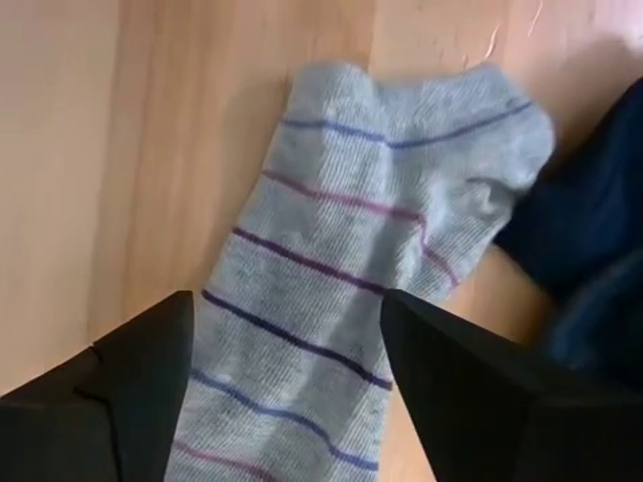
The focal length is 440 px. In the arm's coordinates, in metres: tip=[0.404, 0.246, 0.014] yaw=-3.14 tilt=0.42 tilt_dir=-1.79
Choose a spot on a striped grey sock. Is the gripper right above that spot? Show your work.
Striped grey sock: pixel (346, 255)
Where the gripper would land: (294, 311)
Gap right in the image ~ 0.013 m
Gap up in the image ~ 0.015 m
Image right, in the arm's axes = (cos(yaw), sin(yaw)) = (cos(-3.14), sin(-3.14)) = (-1.000, -0.002)
Image up, in the arm's axes = (-sin(yaw), cos(yaw)) = (0.002, -1.000)
Move = gap right * image right + gap up * image up = 0.013 * (-1.000, -0.002) + 0.015 * (0.002, -1.000) = (-0.013, -0.015) m
Goal = tip + move = (0.404, 0.246) + (-0.013, -0.015) = (0.391, 0.231) m
Length of the move = sqrt((-0.013)**2 + (-0.015)**2) = 0.01985 m
Lined up (within 0.02 m)? 0.01985 < 0.02, so yes
